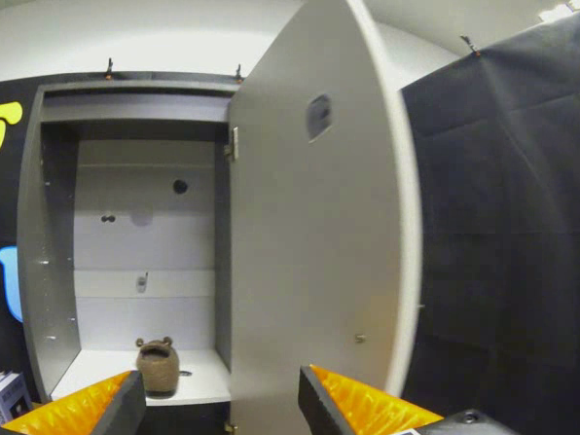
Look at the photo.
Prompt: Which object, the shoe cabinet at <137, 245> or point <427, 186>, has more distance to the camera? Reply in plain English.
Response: Point <427, 186> sits farther back.

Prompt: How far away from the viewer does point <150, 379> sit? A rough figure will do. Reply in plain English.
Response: It's roughly 42 cm from the lens.

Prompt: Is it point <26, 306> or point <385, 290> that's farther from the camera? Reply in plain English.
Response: Point <26, 306>, by depth.

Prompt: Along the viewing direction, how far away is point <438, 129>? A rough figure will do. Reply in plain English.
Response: Approximately 91 cm.

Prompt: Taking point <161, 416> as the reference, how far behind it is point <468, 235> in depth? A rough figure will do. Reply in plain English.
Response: By about 25 cm.

